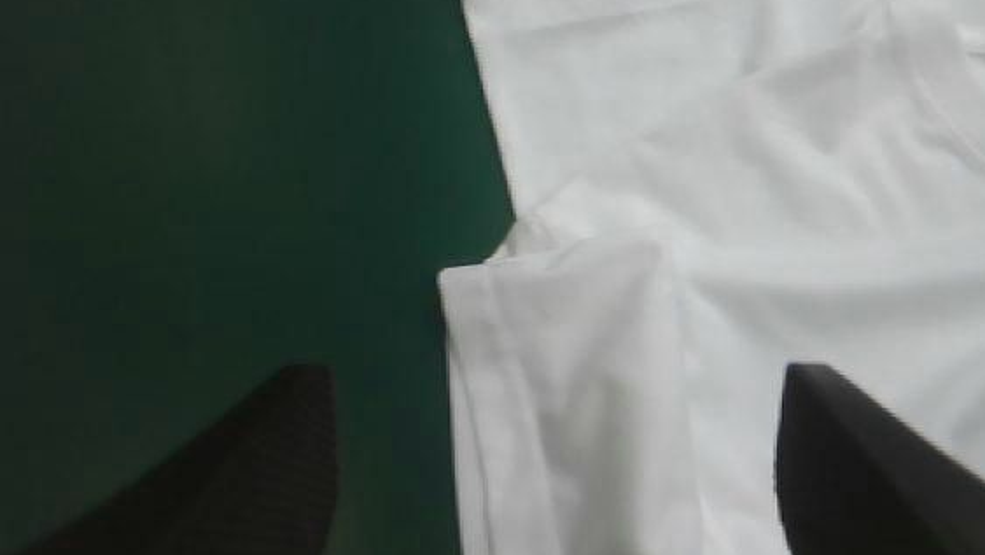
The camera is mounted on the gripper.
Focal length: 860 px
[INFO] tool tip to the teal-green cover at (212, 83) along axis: 248 mm
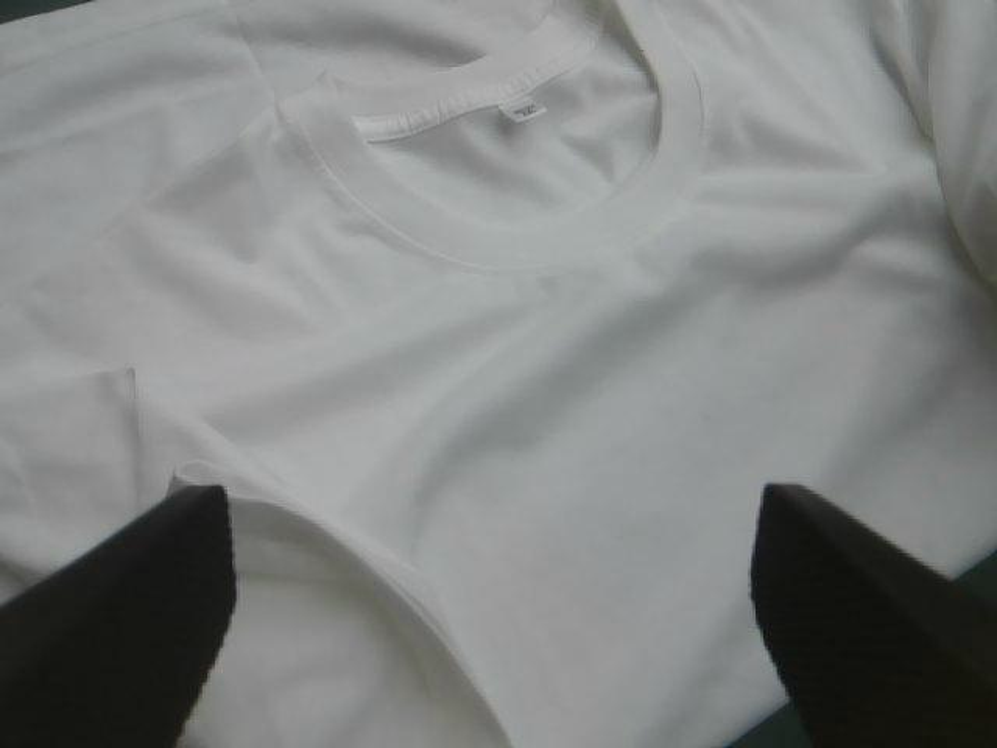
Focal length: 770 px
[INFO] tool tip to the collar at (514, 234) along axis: 212 mm
